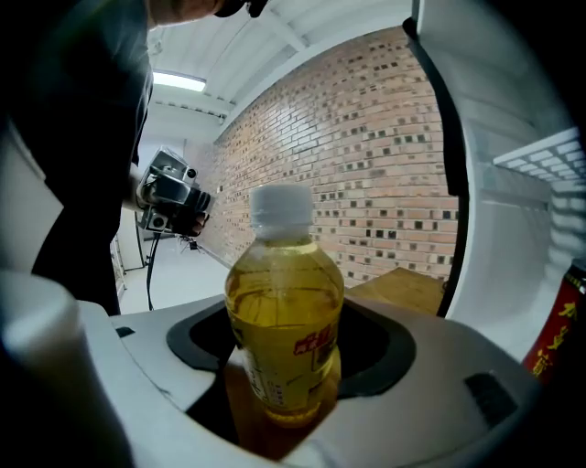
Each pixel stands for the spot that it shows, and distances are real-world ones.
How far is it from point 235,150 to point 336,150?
64.81 inches

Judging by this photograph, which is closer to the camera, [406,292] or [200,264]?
[406,292]

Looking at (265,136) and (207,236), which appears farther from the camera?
(207,236)

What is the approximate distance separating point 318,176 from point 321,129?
0.392 meters

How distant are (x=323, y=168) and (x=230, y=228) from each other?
181.6cm

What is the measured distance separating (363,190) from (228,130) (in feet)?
8.134

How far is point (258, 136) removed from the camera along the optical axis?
1463mm

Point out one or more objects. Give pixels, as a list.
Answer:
- drink bottle (283, 311)

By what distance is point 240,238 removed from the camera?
2003 mm

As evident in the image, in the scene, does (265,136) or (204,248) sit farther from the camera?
(204,248)

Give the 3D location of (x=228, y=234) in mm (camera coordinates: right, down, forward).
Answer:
(-1097, 85, 2289)

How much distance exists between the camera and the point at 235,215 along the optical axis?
2013mm

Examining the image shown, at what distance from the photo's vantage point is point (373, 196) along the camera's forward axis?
0.766 m

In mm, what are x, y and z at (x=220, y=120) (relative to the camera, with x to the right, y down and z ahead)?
(-1393, -2157, 2104)

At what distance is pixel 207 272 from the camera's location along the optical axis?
2.379 metres

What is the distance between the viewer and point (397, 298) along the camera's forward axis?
0.268 meters

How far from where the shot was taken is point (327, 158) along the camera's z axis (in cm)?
94.5

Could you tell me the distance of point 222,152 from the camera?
219.6cm
